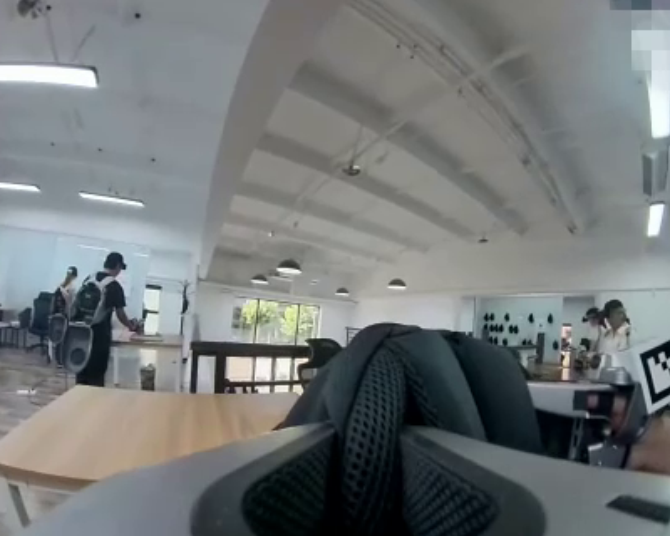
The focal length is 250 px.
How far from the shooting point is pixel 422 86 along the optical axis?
2378 mm

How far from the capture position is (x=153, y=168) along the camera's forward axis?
14.618 feet

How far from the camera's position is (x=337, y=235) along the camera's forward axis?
6979mm

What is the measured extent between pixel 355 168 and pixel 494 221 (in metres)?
4.331

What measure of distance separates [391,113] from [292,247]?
4.977 metres

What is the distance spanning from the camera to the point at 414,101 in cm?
263.1

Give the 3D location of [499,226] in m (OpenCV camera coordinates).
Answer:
(3.934, -1.089, 5.399)

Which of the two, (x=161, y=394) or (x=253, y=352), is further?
(x=253, y=352)

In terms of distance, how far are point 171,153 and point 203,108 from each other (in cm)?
149.0

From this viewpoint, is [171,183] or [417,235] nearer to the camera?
[171,183]

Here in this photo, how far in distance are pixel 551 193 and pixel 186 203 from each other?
284.54 inches

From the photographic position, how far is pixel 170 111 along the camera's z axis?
3067mm

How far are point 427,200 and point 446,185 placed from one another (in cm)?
70.8

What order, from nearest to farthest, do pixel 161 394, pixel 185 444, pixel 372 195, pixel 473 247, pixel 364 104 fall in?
pixel 185 444 → pixel 161 394 → pixel 364 104 → pixel 372 195 → pixel 473 247

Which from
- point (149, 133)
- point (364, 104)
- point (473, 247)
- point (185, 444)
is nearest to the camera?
point (185, 444)

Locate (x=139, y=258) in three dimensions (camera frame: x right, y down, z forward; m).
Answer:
(-4.302, -0.305, 4.974)

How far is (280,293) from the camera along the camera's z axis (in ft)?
22.414

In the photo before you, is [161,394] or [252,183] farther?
[252,183]

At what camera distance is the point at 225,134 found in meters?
1.396

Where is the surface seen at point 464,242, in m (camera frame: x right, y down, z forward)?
(3.404, -0.753, 6.213)

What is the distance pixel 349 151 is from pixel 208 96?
217.0 centimetres

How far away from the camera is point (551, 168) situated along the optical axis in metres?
2.653

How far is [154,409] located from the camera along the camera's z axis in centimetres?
91.6
